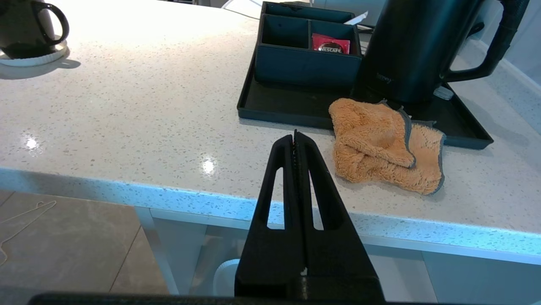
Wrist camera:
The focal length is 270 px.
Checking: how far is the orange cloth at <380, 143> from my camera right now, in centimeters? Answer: About 28.5 centimeters from the camera.
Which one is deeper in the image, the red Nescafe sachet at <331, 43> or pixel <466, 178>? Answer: The red Nescafe sachet at <331, 43> is farther.
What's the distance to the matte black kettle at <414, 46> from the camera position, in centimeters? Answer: I'd say 37.2 centimeters.
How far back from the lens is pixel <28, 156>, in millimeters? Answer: Estimated at 275 millimeters.
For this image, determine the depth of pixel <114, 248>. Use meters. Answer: About 1.078 meters.
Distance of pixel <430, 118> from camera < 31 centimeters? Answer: No.
